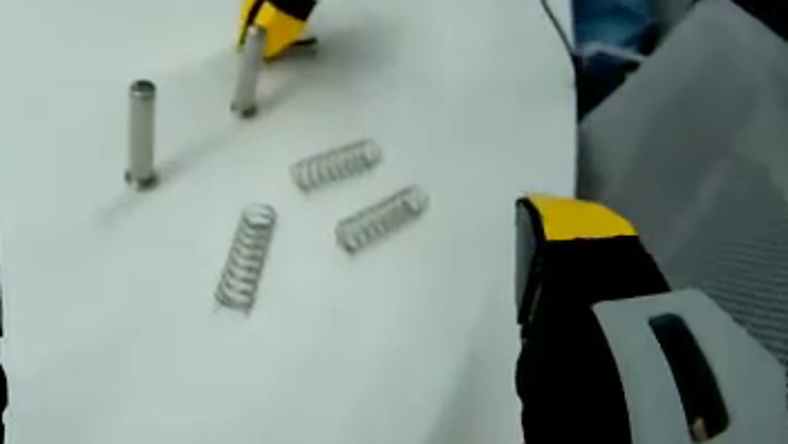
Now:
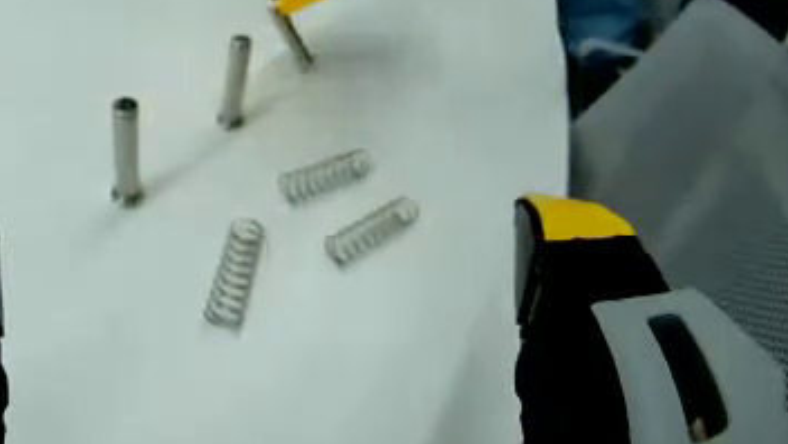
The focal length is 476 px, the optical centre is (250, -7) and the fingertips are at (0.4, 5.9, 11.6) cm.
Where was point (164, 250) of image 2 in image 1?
[175, 234]
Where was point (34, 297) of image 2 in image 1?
[45, 280]
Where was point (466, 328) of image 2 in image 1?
[469, 325]
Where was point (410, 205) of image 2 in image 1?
[420, 194]
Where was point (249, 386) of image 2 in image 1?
[257, 372]
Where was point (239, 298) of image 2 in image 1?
[250, 281]
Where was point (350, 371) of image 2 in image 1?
[358, 358]
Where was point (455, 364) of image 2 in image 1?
[457, 361]
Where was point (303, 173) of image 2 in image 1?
[315, 161]
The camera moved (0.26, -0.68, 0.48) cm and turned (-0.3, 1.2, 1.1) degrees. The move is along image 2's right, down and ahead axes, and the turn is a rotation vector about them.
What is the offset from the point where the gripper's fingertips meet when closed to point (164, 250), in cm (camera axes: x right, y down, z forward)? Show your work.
Same point in image 1: (175, 234)
Lens distortion: too large to triangulate
Depth by eye ≈ 18.9 cm
Right of the camera ≈ -3.8 cm
Down from the camera ≈ 11.5 cm
From the fingertips = (right, down, depth) - fingertips = (-3.8, 11.5, 18.9) - (0.4, 5.9, 11.6) = (-4.2, 5.6, 7.3) cm
If I closed now, would that point be between the fingertips? no
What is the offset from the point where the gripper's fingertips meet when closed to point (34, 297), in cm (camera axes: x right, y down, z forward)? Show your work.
Same point in image 1: (45, 280)
Lens distortion: too large to triangulate
Depth by eye ≈ 15.0 cm
Right of the camera ≈ -8.8 cm
Down from the camera ≈ 12.3 cm
From the fingertips = (right, down, depth) - fingertips = (-8.8, 12.3, 15.0) - (0.4, 5.9, 11.6) = (-9.2, 6.4, 3.4) cm
If I closed now, would that point be between the fingertips? no
